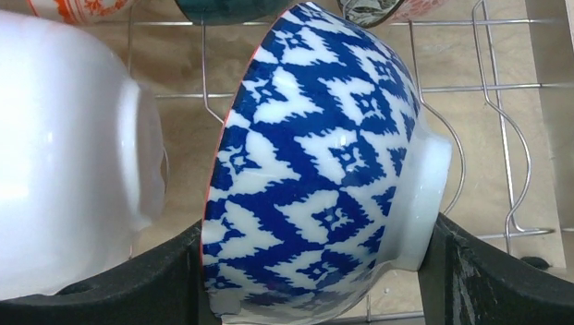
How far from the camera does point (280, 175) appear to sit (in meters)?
0.094

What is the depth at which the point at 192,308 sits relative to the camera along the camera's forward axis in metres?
0.100

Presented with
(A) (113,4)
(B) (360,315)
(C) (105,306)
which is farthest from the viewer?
(B) (360,315)

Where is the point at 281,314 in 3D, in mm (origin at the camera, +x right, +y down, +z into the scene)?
(-1, 43, 112)

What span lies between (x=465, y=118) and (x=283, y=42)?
7.78 inches

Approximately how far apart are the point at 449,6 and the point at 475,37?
0.093ft

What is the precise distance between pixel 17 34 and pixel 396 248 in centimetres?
13.3

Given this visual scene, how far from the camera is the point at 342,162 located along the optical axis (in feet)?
0.315

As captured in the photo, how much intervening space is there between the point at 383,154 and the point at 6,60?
11.2 centimetres

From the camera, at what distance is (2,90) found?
0.399ft

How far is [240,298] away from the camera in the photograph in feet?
0.352

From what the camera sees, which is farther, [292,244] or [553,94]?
[553,94]

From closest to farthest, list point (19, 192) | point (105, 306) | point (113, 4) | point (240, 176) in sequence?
point (105, 306) < point (240, 176) < point (19, 192) < point (113, 4)

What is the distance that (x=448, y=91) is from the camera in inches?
10.34

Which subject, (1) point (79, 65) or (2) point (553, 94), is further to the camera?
(2) point (553, 94)

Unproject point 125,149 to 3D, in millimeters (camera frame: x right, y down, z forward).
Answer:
(-55, -4, 144)

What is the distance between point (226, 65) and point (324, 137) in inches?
7.19

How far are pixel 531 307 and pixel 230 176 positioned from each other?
65 mm

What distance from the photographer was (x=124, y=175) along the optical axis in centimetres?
14.4

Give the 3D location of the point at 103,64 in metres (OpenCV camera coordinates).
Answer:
(-0.062, -0.034, 0.144)

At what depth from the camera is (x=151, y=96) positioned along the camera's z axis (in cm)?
16.5

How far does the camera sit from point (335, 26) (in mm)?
115

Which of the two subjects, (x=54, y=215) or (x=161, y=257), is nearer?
(x=161, y=257)
